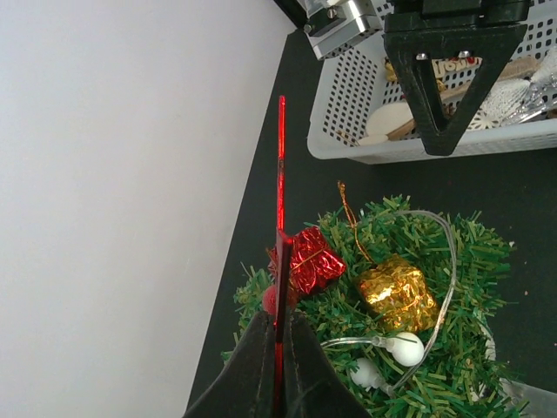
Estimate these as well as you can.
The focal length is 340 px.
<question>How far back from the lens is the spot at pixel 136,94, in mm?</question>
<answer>558</answer>
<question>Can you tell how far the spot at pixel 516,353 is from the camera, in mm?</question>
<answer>335</answer>
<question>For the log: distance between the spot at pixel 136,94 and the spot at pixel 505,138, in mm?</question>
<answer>522</answer>
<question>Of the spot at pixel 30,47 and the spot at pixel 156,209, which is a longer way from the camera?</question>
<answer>spot at pixel 156,209</answer>
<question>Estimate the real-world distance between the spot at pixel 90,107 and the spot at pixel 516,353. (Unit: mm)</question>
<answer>619</answer>
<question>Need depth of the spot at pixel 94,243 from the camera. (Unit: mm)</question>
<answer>508</answer>
